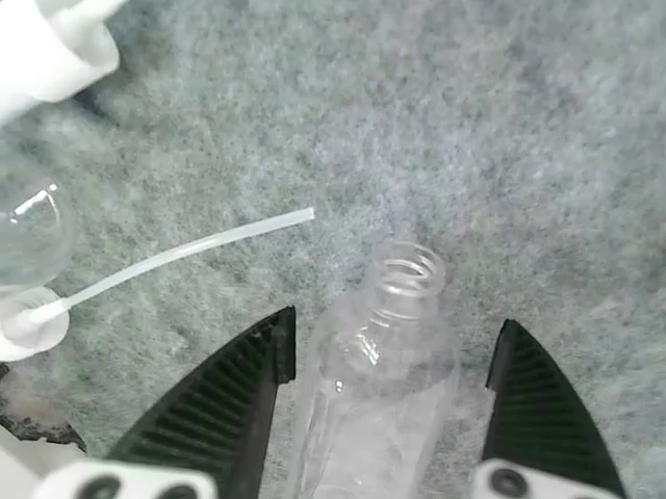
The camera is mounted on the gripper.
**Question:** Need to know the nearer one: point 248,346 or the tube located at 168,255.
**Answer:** point 248,346

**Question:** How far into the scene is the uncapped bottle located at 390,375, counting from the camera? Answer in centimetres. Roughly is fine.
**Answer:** 16 centimetres

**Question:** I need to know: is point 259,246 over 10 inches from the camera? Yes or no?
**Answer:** no

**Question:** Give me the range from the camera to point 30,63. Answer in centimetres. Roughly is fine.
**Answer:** 11 centimetres

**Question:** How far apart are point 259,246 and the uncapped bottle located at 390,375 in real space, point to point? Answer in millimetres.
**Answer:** 61 millimetres

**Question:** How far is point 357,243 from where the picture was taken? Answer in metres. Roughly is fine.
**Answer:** 0.14 metres

